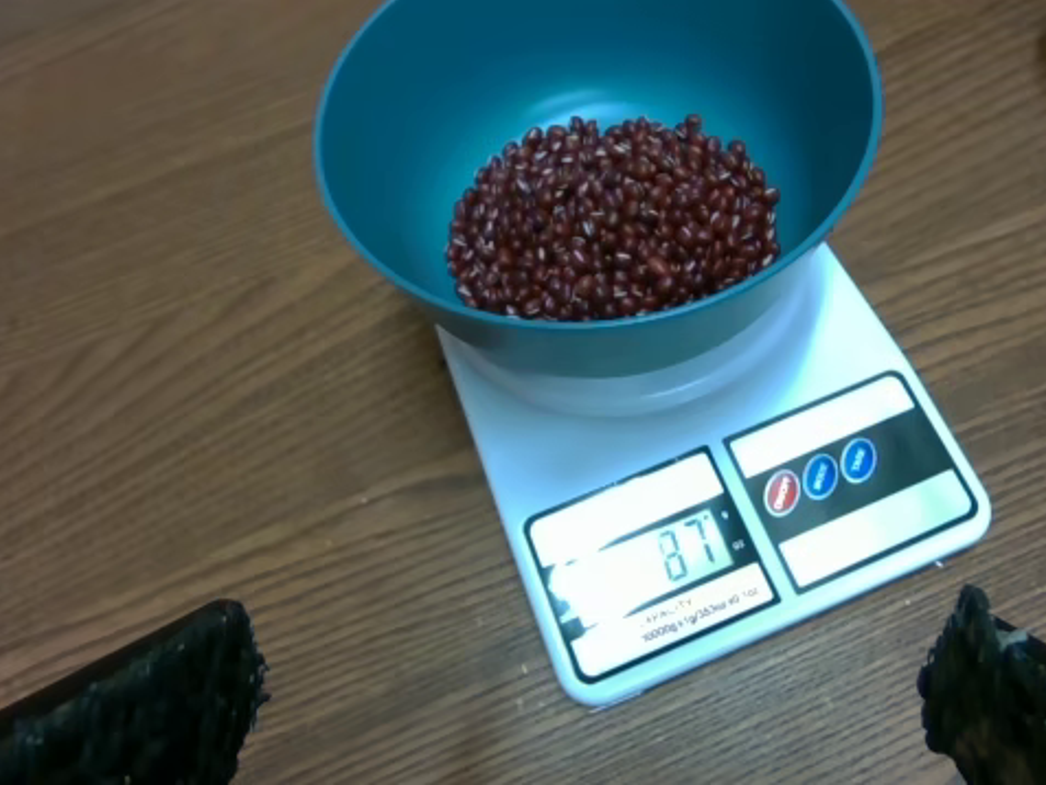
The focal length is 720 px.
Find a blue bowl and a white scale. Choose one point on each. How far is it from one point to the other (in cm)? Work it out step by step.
Blue bowl: at (465, 69), depth: about 26.4 cm
White scale: at (729, 487), depth: about 23.7 cm
Gap in the image plane: about 17.8 cm
Depth gap = 26.4 - 23.7 = 2.7 cm
Straight-line distance = sqrt(gap in the image plane^2 + depth gap^2) = sqrt(17.8^2 + 2.7^2) = 18.0 cm
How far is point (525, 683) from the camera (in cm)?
23.2
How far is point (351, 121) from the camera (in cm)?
22.6
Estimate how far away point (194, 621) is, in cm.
8.4
